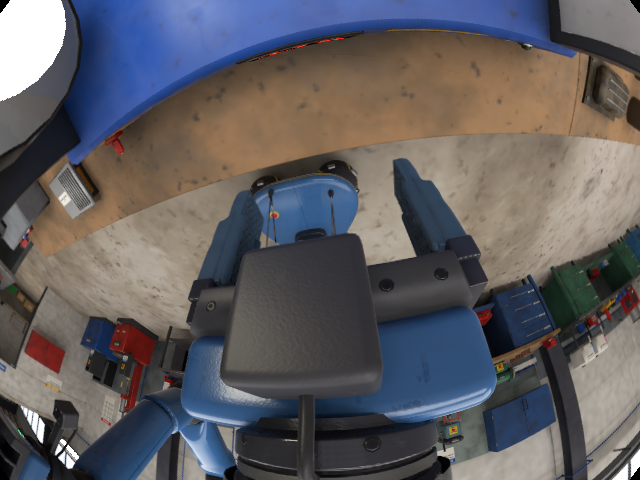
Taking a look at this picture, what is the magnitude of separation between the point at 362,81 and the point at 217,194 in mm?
1358

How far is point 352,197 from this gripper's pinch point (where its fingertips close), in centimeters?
99.3

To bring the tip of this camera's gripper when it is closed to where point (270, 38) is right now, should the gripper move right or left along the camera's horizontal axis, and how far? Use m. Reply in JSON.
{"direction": "left", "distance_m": 0.042}

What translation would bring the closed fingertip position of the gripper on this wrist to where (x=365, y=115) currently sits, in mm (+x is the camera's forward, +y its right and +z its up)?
(114, 56, 126)

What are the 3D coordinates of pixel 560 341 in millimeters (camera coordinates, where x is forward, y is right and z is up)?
(1938, 3552, -1499)

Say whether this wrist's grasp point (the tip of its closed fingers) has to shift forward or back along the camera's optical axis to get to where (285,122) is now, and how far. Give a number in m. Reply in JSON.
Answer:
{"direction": "forward", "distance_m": 0.120}

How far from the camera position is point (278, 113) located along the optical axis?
26.5 cm

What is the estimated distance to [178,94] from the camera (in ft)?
0.753

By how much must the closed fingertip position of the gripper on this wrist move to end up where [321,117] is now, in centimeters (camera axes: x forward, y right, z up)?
(11.7, 0.0, 12.2)

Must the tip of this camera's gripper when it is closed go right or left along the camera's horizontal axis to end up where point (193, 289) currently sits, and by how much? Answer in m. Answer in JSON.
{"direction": "left", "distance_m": 0.060}

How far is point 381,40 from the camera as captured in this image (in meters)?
0.198

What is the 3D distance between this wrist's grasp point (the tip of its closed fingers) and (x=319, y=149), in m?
0.174

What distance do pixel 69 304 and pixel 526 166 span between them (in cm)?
764.9

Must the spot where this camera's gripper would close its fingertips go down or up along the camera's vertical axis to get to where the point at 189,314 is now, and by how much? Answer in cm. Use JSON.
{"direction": "down", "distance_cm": 6.6}

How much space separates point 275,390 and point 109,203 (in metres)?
0.527

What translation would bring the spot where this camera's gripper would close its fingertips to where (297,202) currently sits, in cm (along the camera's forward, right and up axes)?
(97.9, -11.2, 14.9)

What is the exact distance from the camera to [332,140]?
29.4cm

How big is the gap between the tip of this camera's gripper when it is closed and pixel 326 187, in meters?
0.945

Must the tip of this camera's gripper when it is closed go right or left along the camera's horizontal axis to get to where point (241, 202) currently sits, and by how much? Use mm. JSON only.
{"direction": "left", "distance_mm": 52}

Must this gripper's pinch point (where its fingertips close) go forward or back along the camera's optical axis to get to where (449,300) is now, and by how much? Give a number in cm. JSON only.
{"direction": "back", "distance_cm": 9.6}
